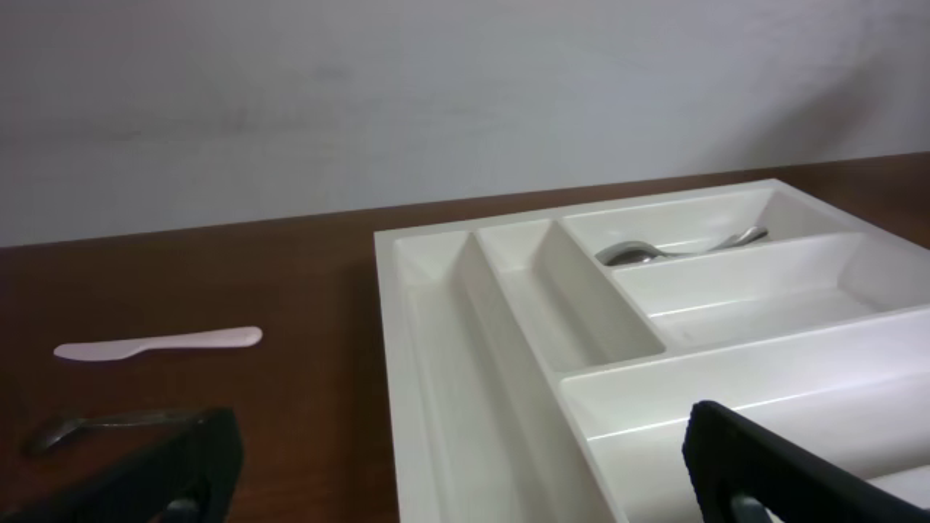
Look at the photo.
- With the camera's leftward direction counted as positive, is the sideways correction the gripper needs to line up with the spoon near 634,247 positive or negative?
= negative
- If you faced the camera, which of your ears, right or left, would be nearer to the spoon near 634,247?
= left
